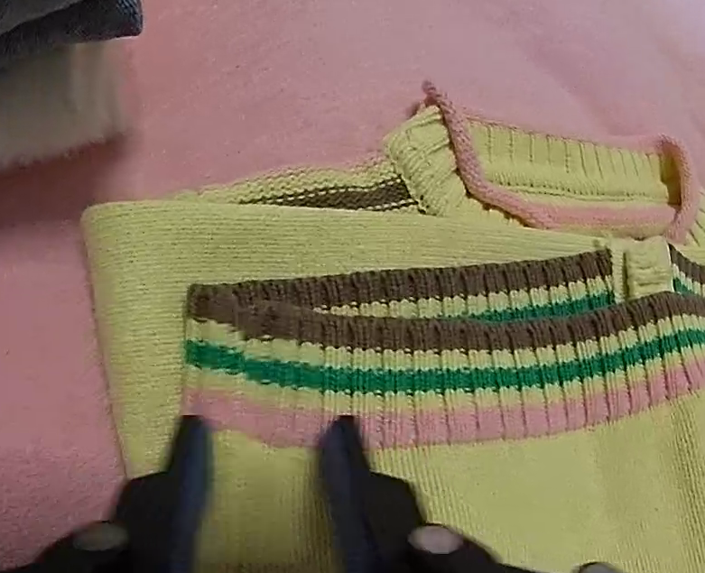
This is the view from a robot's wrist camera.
Input: How far are pixel [210, 208] and pixel [12, 485] from each other? Give it in cm. Digits only.
Output: 8.8
Input: which is deeper pixel [12, 485] or pixel [544, 49]
Output: pixel [544, 49]
Input: Depth ordering question: pixel [433, 310] in front of pixel [550, 186] relative to the camera? Return a boolean.
Output: true
